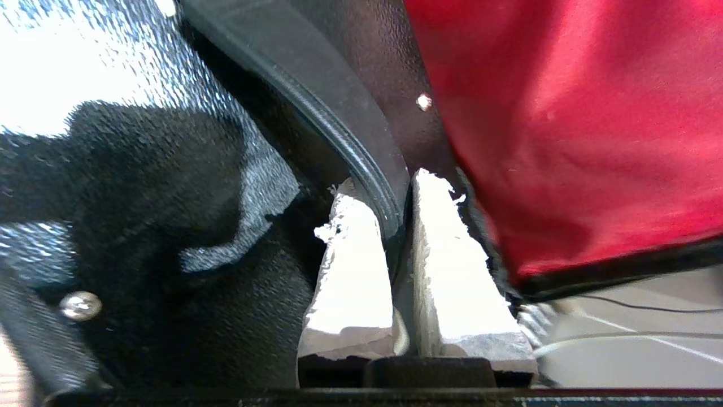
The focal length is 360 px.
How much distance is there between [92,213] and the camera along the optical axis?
0.099m

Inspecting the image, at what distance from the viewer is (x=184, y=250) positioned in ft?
0.383

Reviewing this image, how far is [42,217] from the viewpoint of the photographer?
0.309 ft

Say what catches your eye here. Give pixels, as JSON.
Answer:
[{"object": "case", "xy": [169, 226]}]

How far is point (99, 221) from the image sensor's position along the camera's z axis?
0.100 meters
